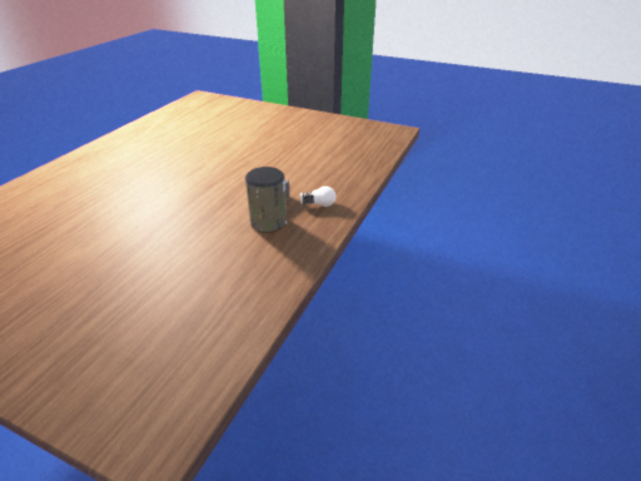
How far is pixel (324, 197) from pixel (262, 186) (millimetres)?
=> 162mm
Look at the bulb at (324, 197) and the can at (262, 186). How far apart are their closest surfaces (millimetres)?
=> 44mm
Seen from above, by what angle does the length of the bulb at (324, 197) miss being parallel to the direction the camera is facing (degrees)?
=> 79 degrees
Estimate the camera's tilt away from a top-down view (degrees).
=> 53 degrees
